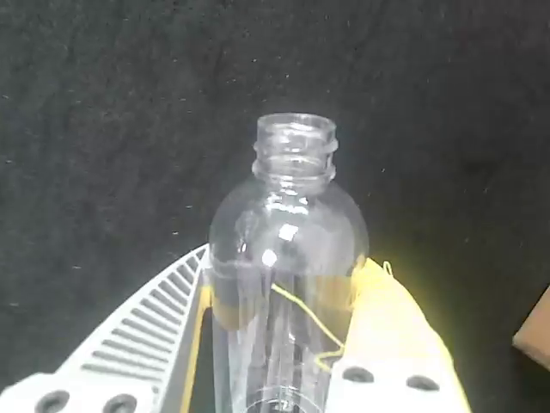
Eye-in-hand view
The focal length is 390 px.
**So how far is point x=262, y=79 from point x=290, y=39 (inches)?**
0.8 in.

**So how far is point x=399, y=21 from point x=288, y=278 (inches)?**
5.1 in.

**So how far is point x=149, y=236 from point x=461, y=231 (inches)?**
5.4 in.

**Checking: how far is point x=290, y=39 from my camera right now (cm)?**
16.8 cm.

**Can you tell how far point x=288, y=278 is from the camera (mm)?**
100 mm.

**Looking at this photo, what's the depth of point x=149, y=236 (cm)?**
17.3 cm.

